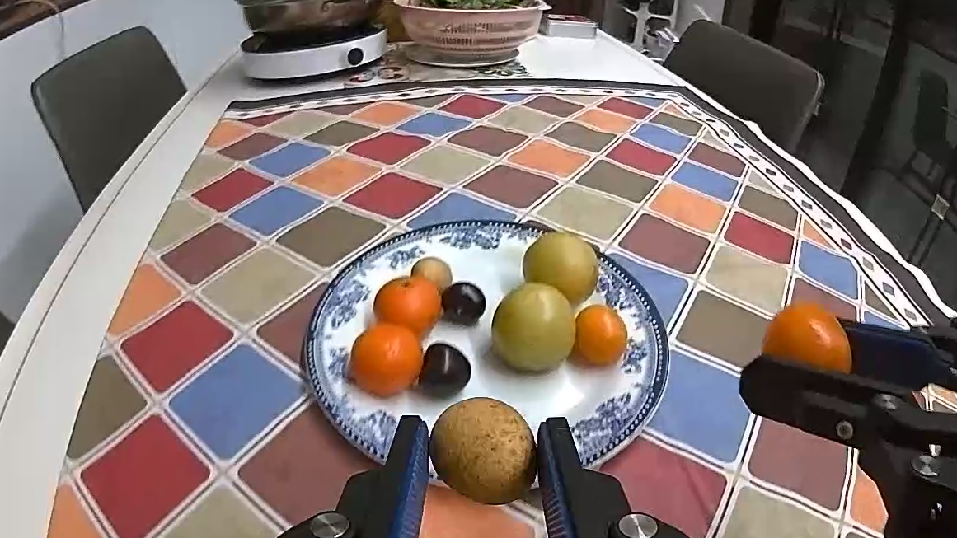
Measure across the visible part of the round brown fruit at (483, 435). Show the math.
Actual size ≈ 2.6 cm
Edge pixels: (483, 397), (483, 504)
Size in the image = 504 - 397 = 107 px
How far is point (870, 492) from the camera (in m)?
0.223
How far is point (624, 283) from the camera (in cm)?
33.6
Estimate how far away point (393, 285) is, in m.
0.296
